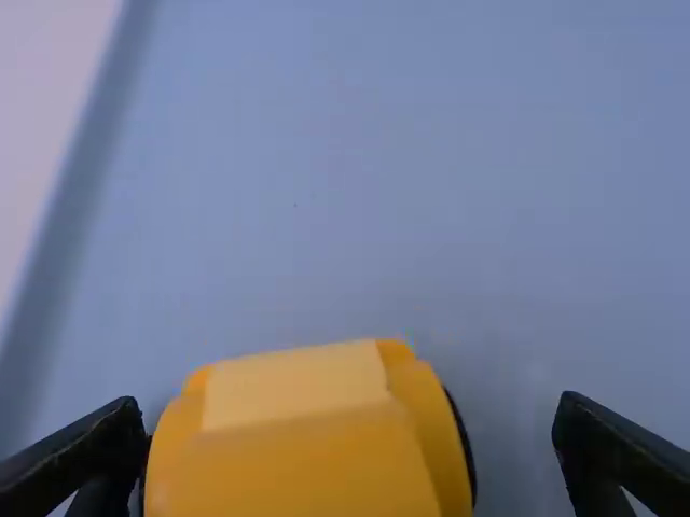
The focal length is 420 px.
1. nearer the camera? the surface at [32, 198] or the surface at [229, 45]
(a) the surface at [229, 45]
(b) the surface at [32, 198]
b
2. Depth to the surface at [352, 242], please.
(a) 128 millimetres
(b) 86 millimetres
a
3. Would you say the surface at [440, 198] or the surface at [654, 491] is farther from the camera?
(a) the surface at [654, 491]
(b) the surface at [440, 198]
b
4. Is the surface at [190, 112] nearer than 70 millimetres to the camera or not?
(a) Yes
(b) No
b
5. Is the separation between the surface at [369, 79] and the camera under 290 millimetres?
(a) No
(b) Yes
b
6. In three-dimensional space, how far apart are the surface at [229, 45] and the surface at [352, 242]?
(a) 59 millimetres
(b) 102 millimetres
b
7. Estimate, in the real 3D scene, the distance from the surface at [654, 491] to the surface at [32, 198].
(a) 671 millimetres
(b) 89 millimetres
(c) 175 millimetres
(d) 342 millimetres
c
